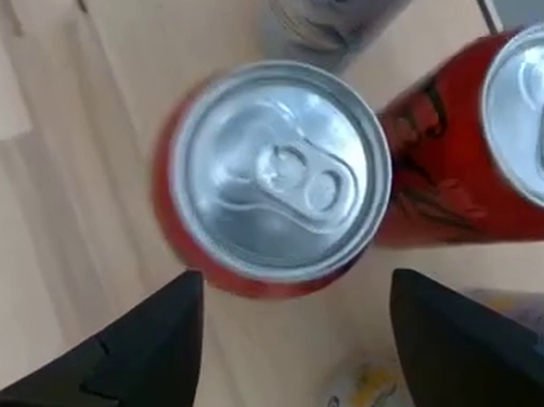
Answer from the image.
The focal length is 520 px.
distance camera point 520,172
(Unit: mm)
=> about 141 mm
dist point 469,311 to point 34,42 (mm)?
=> about 277 mm
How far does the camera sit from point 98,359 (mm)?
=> about 67 mm
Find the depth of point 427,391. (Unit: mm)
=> about 89 mm
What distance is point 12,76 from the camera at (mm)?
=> about 277 mm
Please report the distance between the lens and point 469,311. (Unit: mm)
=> about 85 mm
